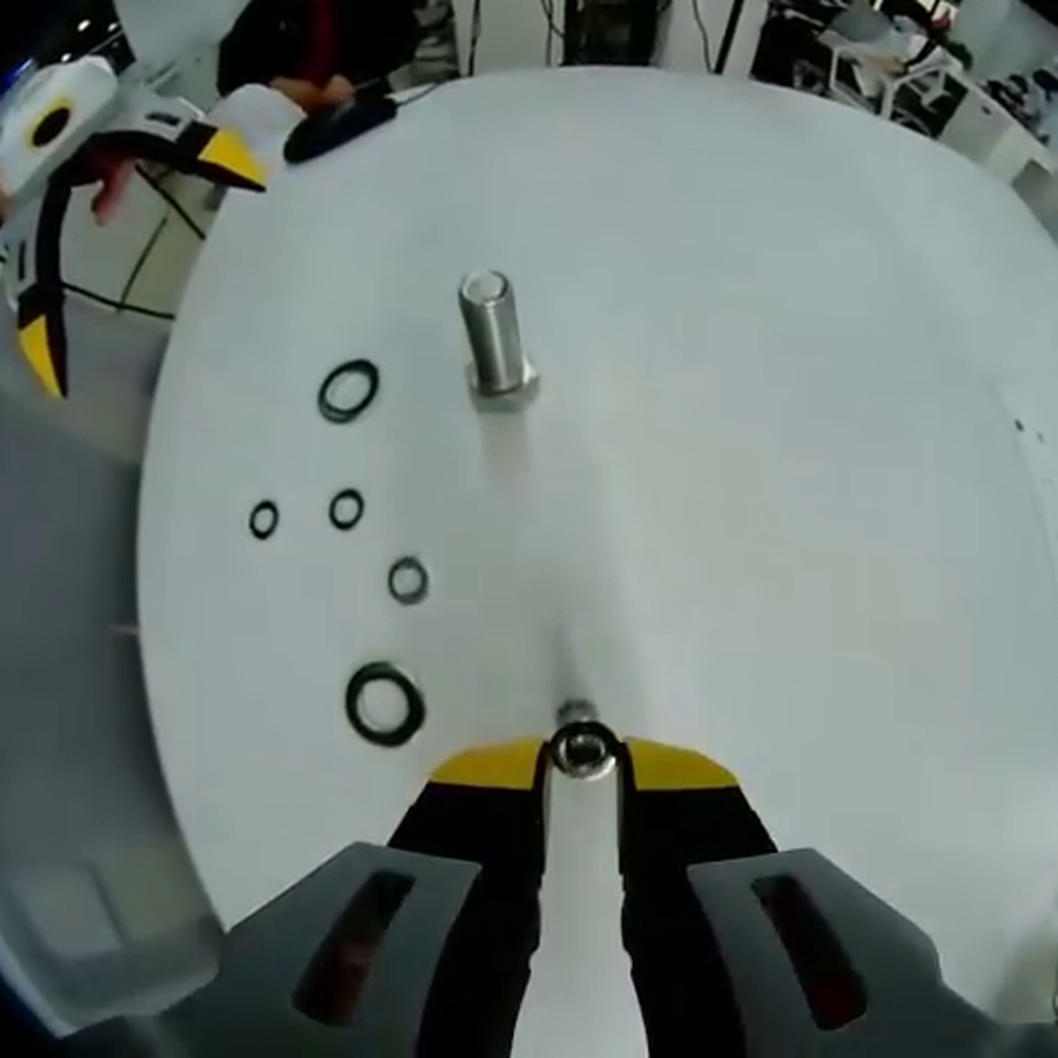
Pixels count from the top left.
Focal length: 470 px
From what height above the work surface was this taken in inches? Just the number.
7.2

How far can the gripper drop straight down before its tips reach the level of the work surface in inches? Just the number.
1.8

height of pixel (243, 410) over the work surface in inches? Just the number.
0.0

